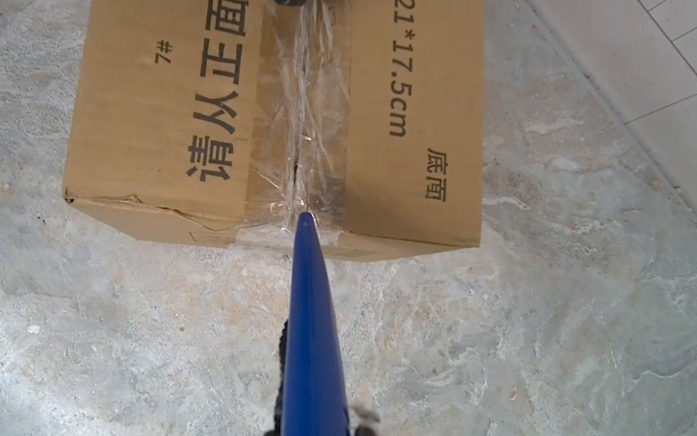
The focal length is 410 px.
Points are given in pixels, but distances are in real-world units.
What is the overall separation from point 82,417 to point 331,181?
28.8cm

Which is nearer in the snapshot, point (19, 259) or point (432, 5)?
point (432, 5)

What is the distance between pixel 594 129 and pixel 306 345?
0.521 metres

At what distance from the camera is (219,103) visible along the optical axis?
0.196 metres

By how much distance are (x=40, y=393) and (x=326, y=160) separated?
30.1 centimetres

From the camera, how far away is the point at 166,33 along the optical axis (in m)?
0.193

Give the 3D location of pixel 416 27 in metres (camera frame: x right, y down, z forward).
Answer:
(0.037, -0.099, 0.238)

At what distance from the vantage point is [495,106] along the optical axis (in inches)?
18.54

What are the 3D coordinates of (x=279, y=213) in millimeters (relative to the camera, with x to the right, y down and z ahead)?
(-35, -1, 203)

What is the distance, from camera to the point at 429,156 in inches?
9.00

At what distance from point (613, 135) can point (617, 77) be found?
0.207 feet

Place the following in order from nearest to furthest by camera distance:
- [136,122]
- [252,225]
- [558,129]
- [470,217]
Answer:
1. [136,122]
2. [252,225]
3. [470,217]
4. [558,129]

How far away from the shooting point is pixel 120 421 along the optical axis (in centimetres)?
32.6

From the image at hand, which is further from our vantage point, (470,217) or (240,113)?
(470,217)

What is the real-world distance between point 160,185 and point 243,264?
0.193m

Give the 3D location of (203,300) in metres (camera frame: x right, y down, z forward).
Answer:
(-0.130, 0.069, 0.357)

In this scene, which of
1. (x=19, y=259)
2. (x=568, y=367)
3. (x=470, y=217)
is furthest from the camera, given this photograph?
(x=568, y=367)

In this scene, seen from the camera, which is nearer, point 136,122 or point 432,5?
point 136,122

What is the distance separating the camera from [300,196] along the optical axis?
20.7cm

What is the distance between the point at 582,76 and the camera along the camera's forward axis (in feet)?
1.720

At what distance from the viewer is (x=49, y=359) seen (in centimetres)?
31.6

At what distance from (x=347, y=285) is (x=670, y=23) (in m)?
0.403

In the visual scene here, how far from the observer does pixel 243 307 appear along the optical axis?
14.41 inches
